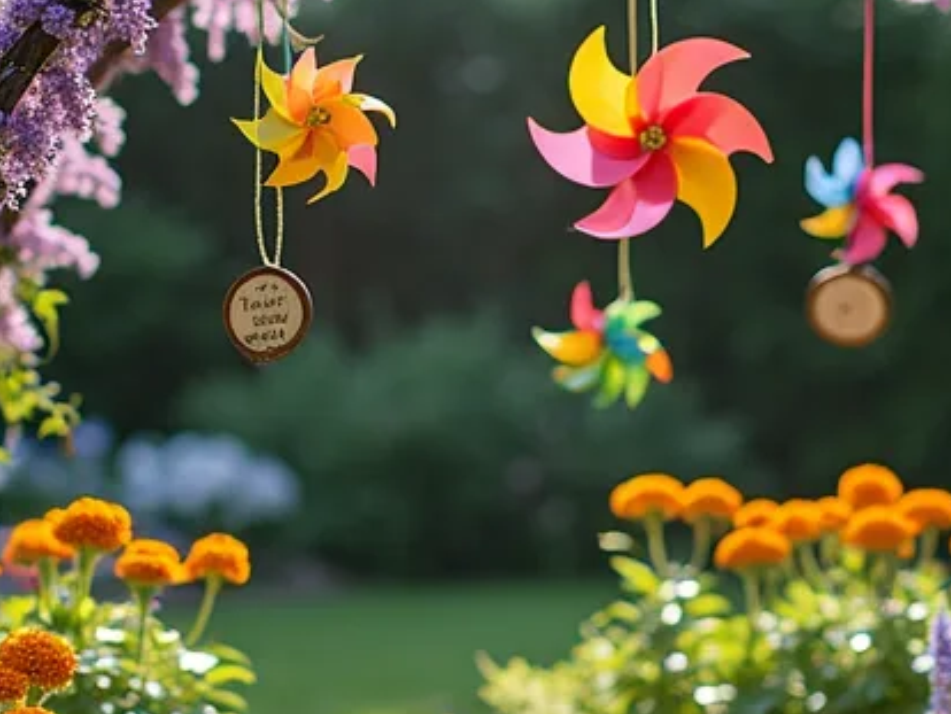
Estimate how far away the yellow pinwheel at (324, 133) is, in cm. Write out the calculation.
Edge pixels: (233, 123), (394, 123)
Real span ≈ 28.6 cm
Span in pixels = 394 - 233 = 161 px
Focal length ≈ 2430 px
Distance = focal length * real span / span in pixels = 2430 * 28.6 / 161 = 431.7 cm
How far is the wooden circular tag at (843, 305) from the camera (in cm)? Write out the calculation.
Edge pixels: (805, 305), (892, 305)
Real span ≈ 19.4 cm
Span in pixels = 892 - 805 = 87 px
Distance = focal length * real span / span in pixels = 2430 * 19.4 / 87 = 541.9 cm
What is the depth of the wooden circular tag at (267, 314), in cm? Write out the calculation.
Edge pixels: (267, 265), (267, 363)
Real span ≈ 16.8 cm
Span in pixels = 363 - 265 = 98 px
Distance = focal length * real span / span in pixels = 2430 * 16.8 / 98 = 416.6 cm
